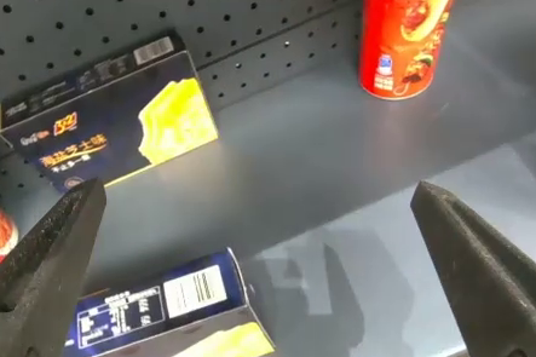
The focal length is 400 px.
How much jaw opening does the navy box seen at (115, 115) require? (Unit: cm) Number only.
10.5
Roughly how long would you say the navy box seen at (115, 115) is? (Unit: cm) Number only.
15.7
Tell me the distance from the camera to the navy box seen at (115, 115). (Unit: cm) Number only.
32.6
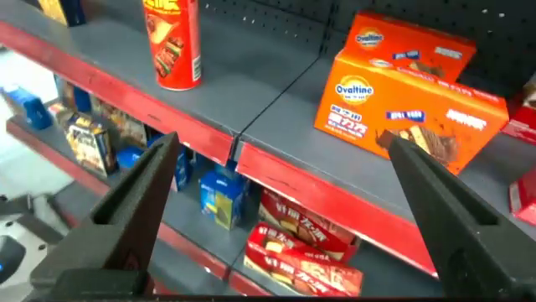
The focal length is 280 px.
How much jaw opening does the blue cracker box seen at (222, 190) require? (Unit: cm) Number only.
10.0
Tell me the distance from the camera to the orange box seen at (414, 46). (Unit: cm) Number only.
42.3
